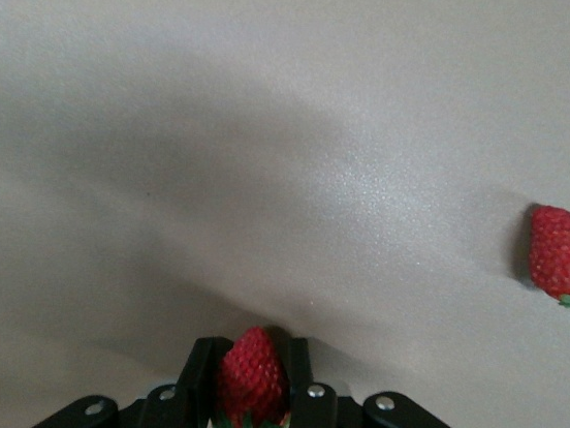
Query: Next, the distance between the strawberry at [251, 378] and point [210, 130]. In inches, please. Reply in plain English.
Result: The distance from the strawberry at [251, 378] to point [210, 130] is 3.4 inches.
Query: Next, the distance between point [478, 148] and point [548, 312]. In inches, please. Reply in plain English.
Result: The distance from point [478, 148] to point [548, 312] is 2.8 inches.
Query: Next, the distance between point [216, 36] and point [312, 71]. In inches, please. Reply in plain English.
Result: The distance from point [216, 36] to point [312, 71] is 1.4 inches.
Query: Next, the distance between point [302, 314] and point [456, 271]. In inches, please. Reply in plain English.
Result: The distance from point [302, 314] to point [456, 271] is 2.4 inches.
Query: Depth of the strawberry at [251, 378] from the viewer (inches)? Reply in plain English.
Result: The strawberry at [251, 378] has a depth from the camera of 5.1 inches.
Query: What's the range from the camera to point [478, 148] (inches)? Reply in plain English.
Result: The distance between the lens and point [478, 148] is 5.8 inches.
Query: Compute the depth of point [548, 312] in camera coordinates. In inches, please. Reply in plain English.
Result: The z-distance from the camera to point [548, 312] is 6.2 inches.
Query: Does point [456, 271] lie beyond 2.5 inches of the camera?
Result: yes
